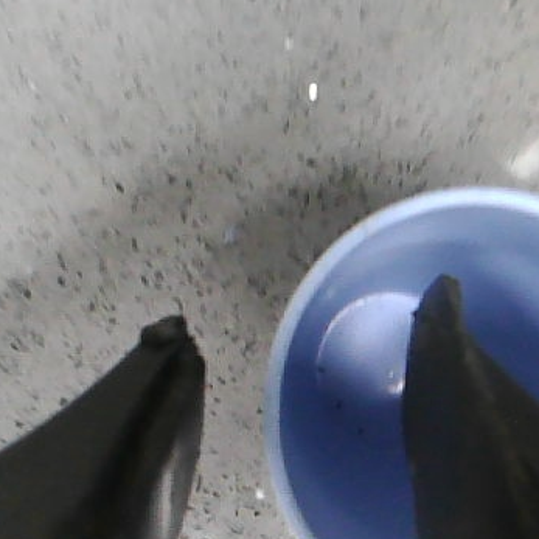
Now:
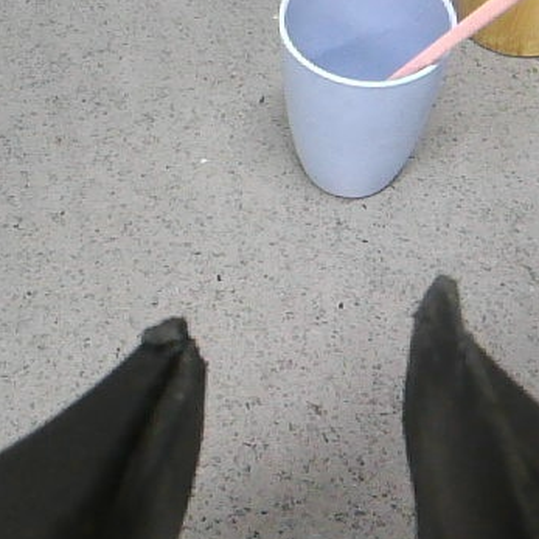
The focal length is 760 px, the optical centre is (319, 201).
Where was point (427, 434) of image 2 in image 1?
on the gripper
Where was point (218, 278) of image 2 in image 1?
out of view
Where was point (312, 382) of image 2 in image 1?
out of view
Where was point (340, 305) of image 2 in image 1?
out of view
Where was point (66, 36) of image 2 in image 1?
out of view
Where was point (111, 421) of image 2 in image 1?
on the gripper
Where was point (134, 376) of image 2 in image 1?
on the gripper
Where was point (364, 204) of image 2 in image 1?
hidden
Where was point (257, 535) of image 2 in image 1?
out of view
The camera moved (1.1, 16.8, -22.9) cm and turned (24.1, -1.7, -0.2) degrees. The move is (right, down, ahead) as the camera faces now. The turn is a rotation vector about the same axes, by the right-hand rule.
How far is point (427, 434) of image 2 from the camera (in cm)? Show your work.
Match in image 1: it moves with the camera, so can't triangulate
Estimated depth ≈ 11.4 cm
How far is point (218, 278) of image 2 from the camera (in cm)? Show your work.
Match in image 1: out of view, so can't triangulate
Estimated depth ≈ 38.1 cm
